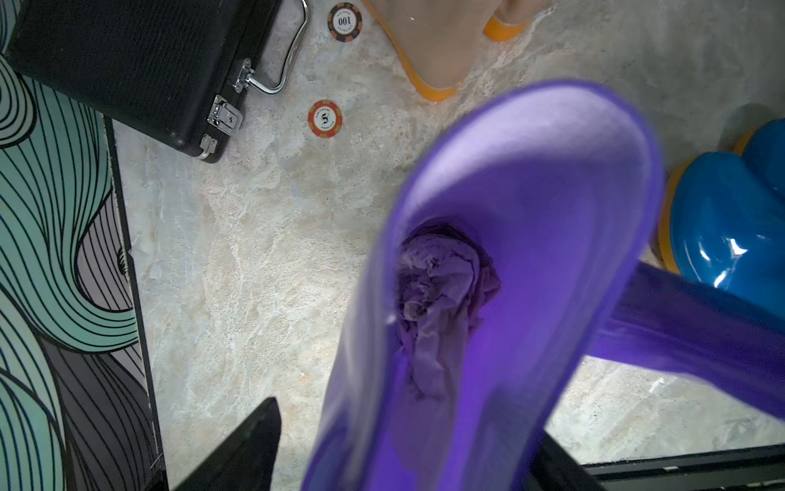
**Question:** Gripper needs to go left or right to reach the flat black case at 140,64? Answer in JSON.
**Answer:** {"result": "left"}

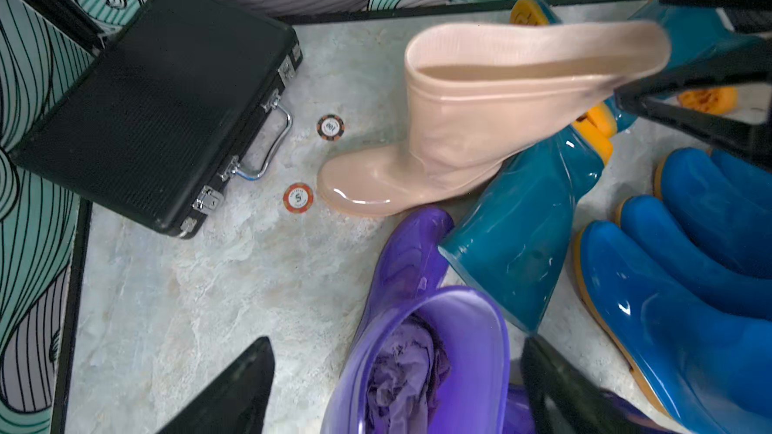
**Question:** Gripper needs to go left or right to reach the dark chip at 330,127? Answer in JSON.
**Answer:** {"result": "left"}

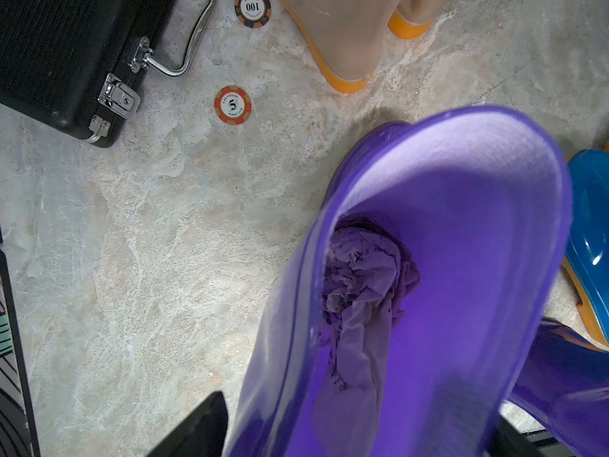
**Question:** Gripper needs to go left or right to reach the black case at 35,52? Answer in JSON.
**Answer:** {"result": "left"}

